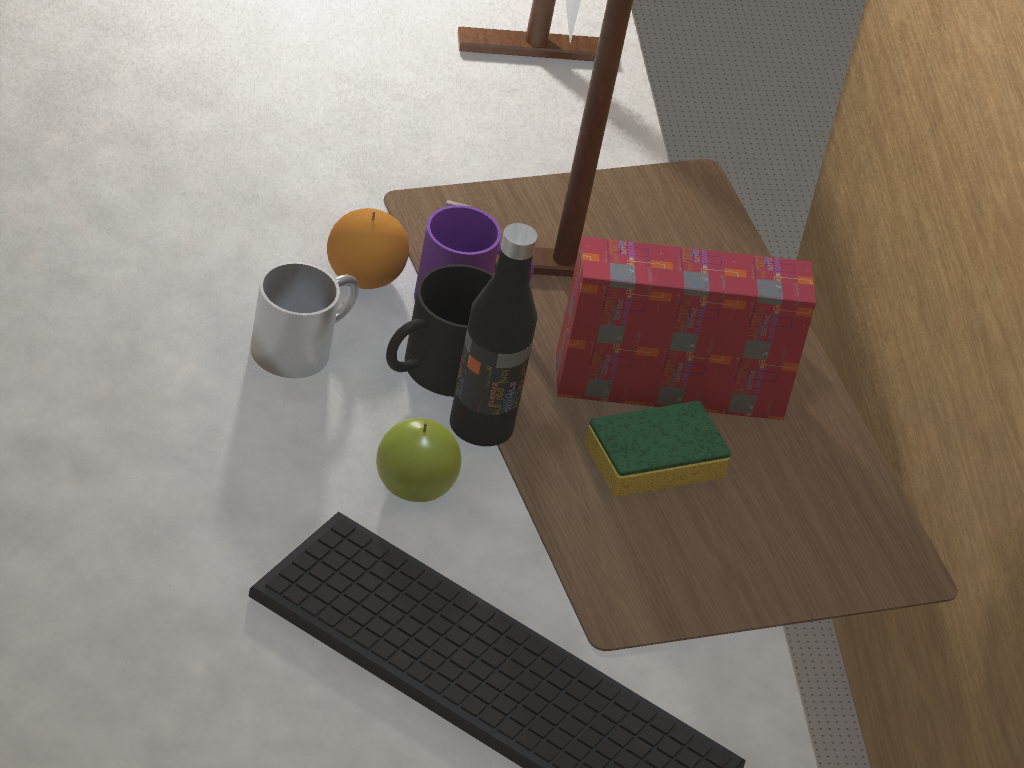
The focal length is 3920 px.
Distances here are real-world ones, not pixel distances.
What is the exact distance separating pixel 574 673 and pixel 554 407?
35.1 cm

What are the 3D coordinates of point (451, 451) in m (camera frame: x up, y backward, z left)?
(-0.060, -3.483, 0.054)

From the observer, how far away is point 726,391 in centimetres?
364.2

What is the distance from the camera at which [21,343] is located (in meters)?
3.59

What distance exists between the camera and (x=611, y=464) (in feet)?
11.65

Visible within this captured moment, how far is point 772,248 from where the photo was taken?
495.2cm

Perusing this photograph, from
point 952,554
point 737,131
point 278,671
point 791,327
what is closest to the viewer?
point 278,671

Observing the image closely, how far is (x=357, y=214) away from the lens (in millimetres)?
3689

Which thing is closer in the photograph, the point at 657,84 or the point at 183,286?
the point at 183,286

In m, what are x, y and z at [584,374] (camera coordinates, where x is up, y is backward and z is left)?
(0.009, -3.625, -0.067)

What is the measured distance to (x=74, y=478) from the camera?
136.66 inches

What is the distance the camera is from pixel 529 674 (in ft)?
11.02

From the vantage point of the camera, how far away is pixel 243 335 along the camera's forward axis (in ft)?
11.96

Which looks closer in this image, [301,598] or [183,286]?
[301,598]

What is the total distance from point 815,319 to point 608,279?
1063 mm

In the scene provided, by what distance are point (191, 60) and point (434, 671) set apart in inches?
33.77

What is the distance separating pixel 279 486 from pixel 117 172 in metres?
0.45

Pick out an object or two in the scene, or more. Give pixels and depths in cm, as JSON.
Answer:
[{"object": "box", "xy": [684, 327], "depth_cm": 358.8}, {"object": "mug", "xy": [298, 318], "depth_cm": 356.1}]
